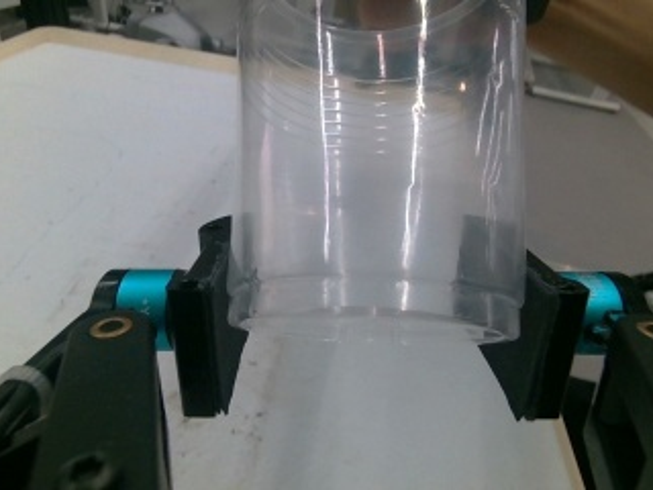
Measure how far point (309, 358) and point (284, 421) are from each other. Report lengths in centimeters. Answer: It's about 3.8 cm.
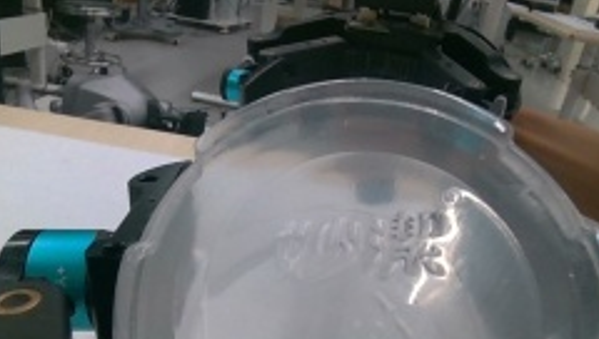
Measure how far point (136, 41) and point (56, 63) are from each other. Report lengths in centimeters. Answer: It's about 105.7 cm.
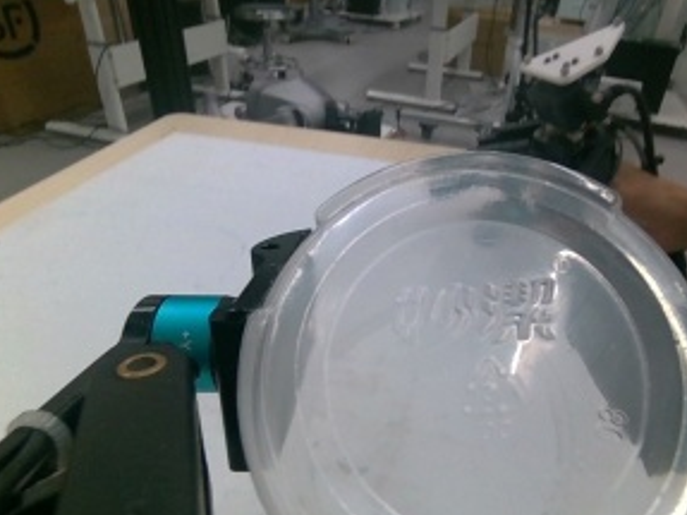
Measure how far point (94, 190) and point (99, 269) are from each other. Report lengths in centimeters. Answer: It's about 13.9 cm.
